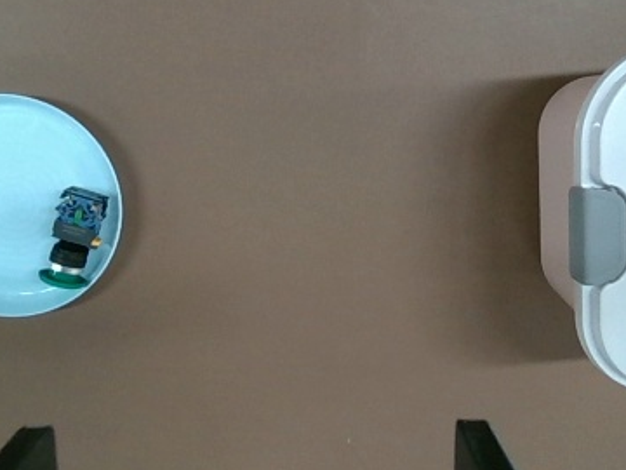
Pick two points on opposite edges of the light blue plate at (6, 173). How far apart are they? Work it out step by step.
Real size ≈ 18.3 cm
Edge pixels: (6, 94), (6, 315)
Size in the image = 315 − 94 = 221 px
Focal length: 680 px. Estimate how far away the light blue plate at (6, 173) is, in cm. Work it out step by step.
Depth = focal length × real size ÷ size in the image = 680 × 18.3 ÷ 221 = 56.3 cm
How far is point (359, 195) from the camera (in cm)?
58.0
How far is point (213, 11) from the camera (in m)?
0.552
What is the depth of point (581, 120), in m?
0.435
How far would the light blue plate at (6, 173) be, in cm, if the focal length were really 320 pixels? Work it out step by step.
Depth = focal length × real size ÷ size in the image = 320 × 18.3 ÷ 221 = 26.5 cm
